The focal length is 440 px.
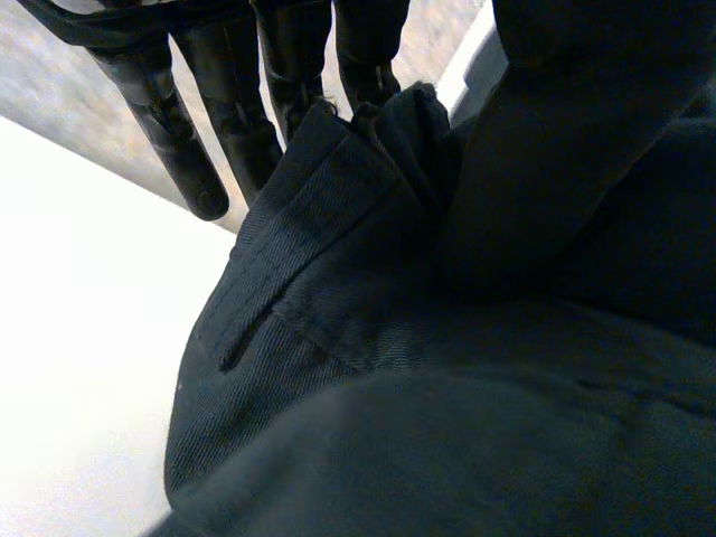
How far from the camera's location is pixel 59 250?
0.331 m

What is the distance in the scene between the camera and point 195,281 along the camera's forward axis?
0.381 meters

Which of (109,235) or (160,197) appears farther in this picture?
(160,197)

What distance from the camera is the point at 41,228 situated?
13.25 inches

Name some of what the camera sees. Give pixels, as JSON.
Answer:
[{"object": "garment", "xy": [337, 224]}]

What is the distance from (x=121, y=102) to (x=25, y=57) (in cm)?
8.7

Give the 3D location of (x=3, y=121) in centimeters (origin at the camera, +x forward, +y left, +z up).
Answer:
(40.8, 33.3, 14.1)

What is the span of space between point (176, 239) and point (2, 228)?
128 millimetres

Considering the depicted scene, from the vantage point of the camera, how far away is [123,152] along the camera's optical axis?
444 mm

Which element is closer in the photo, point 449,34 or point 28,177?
point 28,177

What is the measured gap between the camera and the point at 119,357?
31.7 cm

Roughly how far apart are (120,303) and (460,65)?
1.229 feet

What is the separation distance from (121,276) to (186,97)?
202 mm

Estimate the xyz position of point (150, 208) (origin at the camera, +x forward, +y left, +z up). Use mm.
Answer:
(426, 203, 62)

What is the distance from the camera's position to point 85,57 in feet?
1.363

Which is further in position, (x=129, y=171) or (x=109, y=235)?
(x=129, y=171)

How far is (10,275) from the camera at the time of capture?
0.298m

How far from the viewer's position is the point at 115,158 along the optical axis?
445 mm
